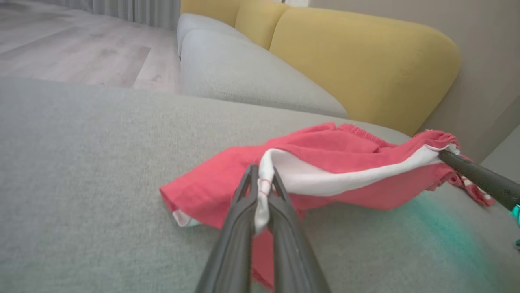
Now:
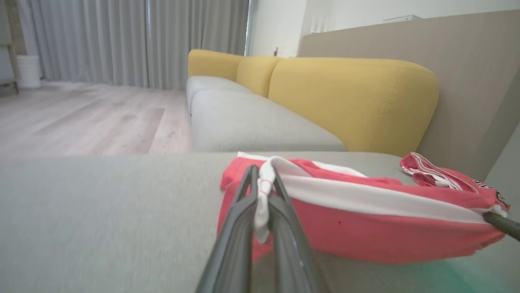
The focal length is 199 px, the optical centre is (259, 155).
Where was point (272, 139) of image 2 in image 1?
[273, 95]
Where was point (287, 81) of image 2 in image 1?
[293, 34]
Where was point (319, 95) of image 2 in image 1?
[327, 53]
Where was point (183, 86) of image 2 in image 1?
[173, 26]
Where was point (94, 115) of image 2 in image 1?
[68, 45]
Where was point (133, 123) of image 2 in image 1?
[113, 59]
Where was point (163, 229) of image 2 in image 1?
[131, 184]
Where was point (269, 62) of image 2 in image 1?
[275, 9]
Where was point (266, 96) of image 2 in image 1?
[267, 48]
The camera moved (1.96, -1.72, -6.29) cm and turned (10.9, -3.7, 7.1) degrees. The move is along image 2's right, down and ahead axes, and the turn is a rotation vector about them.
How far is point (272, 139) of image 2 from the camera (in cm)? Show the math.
Same point in image 1: (273, 95)
Lens distortion: small
Without the rotation = (273, 95) rotated by (-10.9, 3.7, -7.1) degrees = (280, 132)
Disparity in x = 280 − 272 = 8 px, too small to triangulate
Depth ≈ 69.1 cm
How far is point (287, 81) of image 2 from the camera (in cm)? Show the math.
Same point in image 1: (293, 34)
Lens distortion: small
Without the rotation = (293, 34) rotated by (-10.9, 3.7, -7.1) degrees = (291, 76)
Disparity in y = 76 − 81 = -5 px, too small to triangulate
Depth ≈ 139.0 cm
